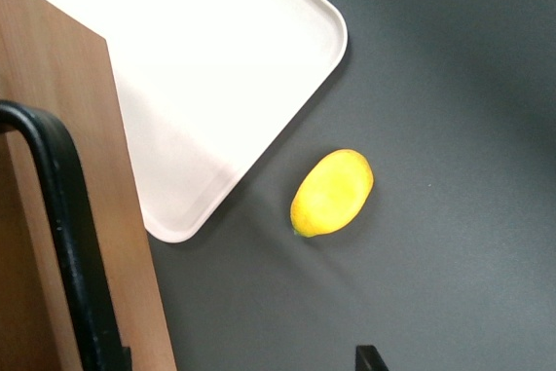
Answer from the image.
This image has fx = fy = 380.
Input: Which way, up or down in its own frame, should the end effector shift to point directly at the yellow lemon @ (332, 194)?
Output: up
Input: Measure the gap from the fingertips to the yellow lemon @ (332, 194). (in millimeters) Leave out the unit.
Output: 187
